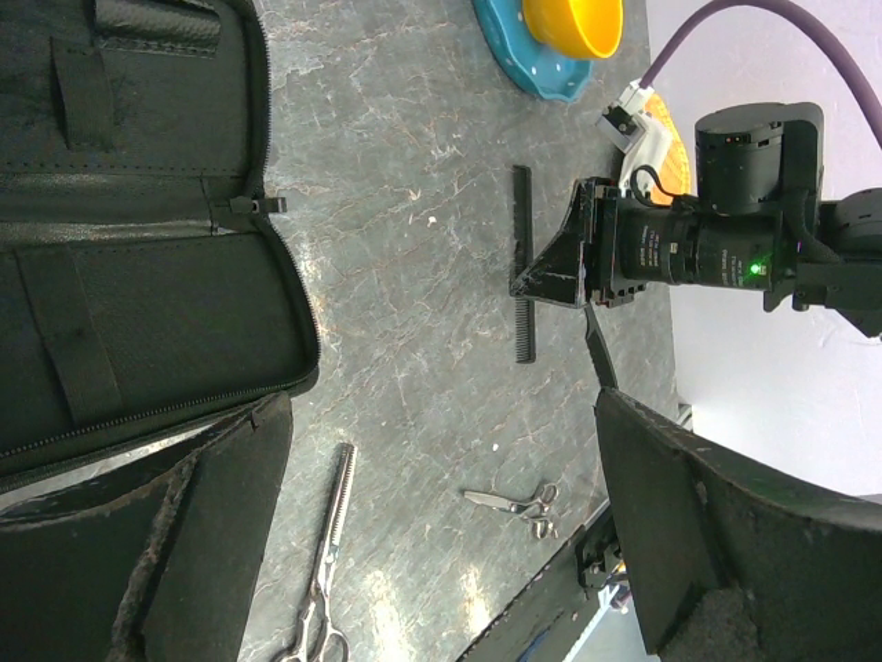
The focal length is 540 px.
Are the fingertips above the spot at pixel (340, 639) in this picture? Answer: Yes.
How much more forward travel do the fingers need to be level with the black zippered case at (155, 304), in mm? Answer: 88 mm.
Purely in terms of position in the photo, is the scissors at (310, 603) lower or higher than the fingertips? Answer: Lower.
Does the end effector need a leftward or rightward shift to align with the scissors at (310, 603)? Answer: Left.
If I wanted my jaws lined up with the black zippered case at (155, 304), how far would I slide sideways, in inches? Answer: Left 5.3 in.
